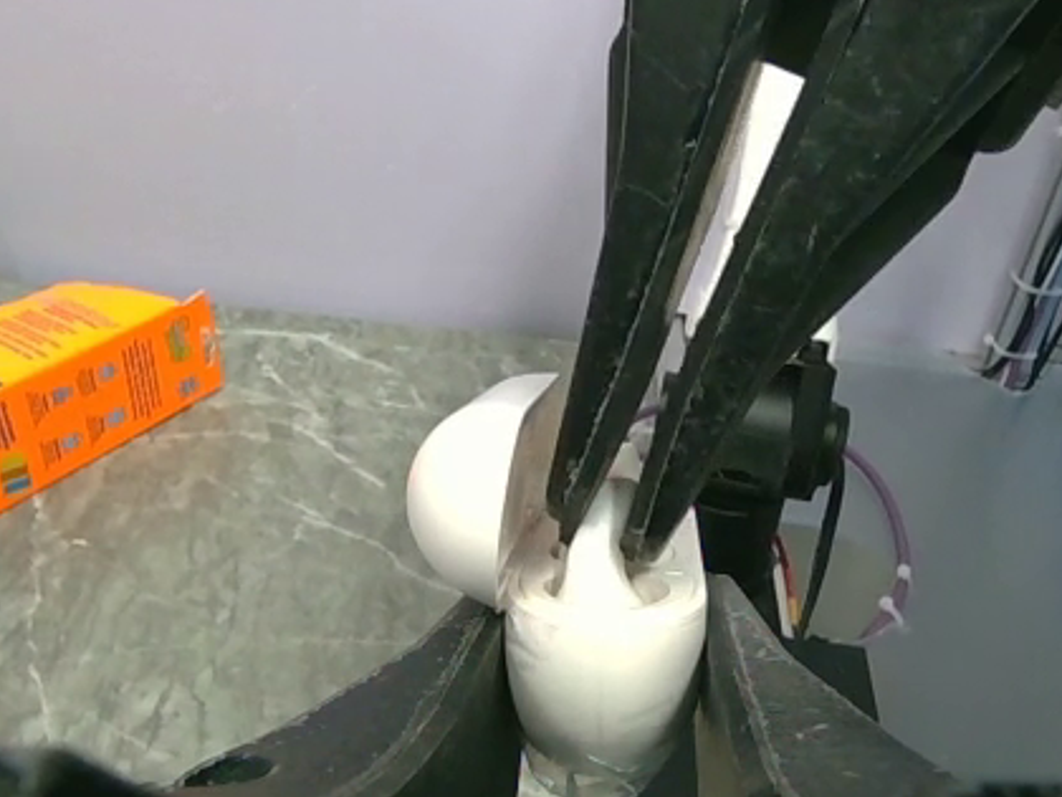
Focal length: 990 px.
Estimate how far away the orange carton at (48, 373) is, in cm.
53.7
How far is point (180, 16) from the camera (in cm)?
64.0
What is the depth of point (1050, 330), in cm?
73.6
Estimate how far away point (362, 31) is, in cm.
64.8
